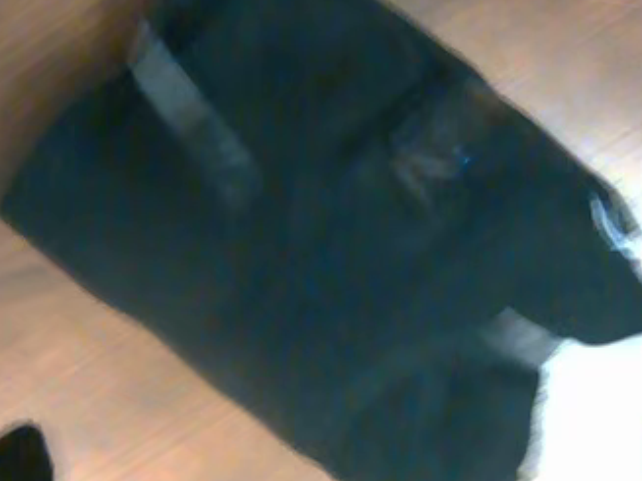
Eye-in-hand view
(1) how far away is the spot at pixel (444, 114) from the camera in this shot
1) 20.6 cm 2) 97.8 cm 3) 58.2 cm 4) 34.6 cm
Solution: 1
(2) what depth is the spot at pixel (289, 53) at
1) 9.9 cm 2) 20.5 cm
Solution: 2
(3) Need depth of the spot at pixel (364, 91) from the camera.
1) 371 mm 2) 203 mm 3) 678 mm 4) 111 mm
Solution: 2
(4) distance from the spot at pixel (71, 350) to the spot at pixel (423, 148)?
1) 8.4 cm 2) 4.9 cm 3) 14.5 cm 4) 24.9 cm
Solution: 3
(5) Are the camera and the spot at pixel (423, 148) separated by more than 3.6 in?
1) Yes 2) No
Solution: 1
